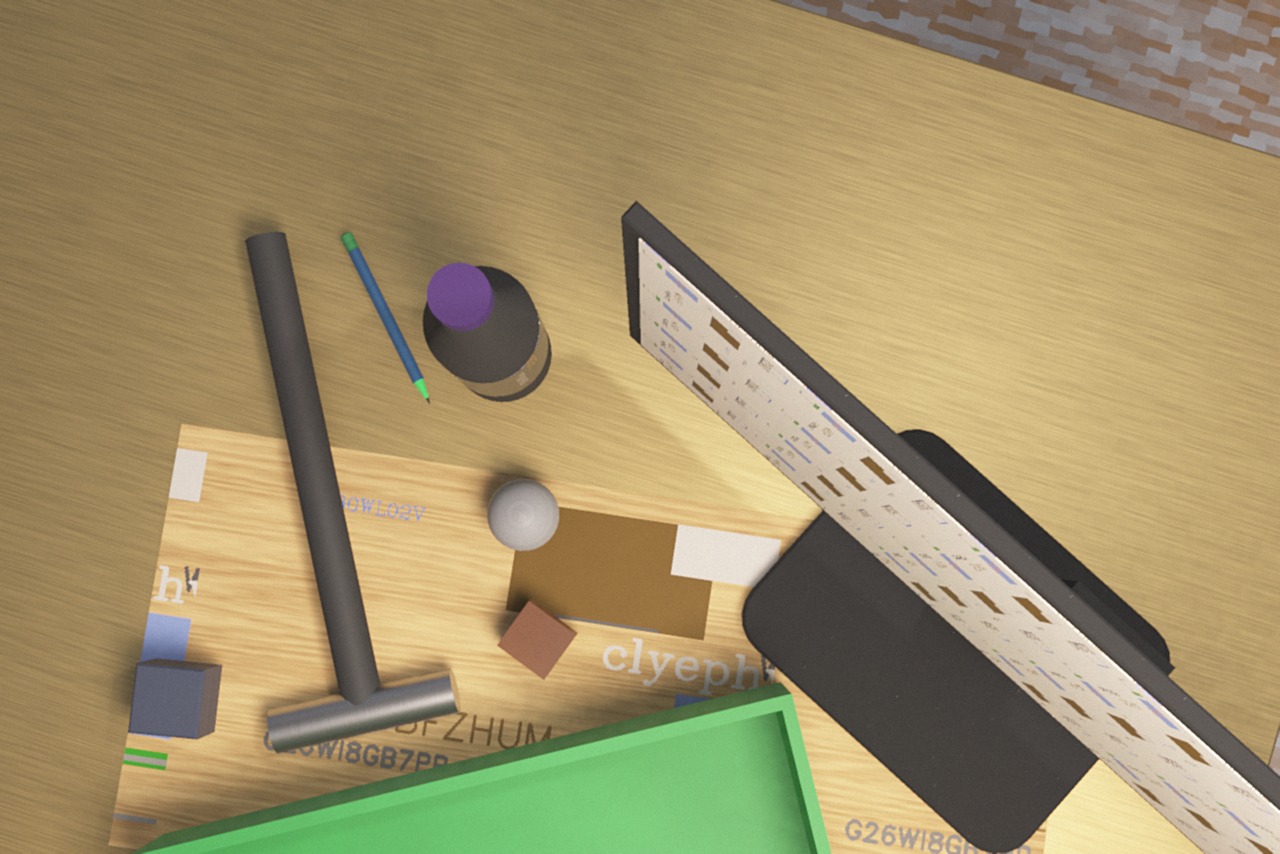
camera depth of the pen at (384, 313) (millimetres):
967
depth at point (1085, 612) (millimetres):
545
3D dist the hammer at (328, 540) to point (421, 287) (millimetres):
165
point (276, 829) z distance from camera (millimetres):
878
